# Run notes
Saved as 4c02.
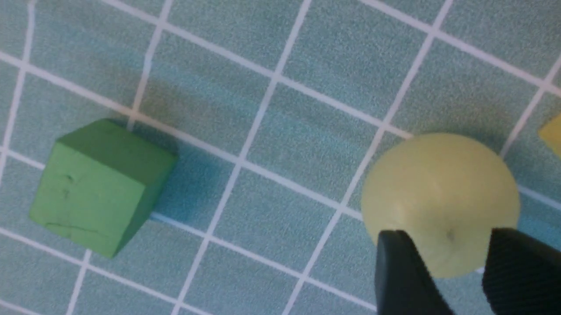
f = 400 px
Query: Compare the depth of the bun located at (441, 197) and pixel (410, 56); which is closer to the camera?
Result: The bun located at (441, 197)
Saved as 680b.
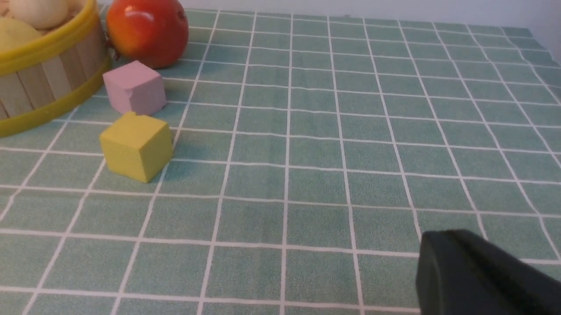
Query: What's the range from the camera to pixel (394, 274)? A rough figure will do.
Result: Approx. 27 cm
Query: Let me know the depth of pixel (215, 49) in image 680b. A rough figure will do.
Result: Approx. 48 cm
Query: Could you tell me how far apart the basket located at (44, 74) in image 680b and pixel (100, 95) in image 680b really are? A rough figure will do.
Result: Approx. 6 cm
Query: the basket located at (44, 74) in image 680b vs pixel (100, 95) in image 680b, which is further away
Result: Pixel (100, 95) in image 680b
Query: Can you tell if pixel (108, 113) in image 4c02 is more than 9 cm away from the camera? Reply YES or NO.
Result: YES
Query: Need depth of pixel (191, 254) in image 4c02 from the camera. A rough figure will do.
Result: Approx. 19 cm
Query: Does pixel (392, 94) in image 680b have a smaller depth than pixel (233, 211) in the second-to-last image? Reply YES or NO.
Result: NO
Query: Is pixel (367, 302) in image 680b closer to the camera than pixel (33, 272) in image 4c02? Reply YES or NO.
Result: NO
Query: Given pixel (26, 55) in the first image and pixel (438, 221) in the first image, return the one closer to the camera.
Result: Pixel (438, 221) in the first image
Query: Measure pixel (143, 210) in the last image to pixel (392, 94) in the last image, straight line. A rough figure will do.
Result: Approx. 28 cm
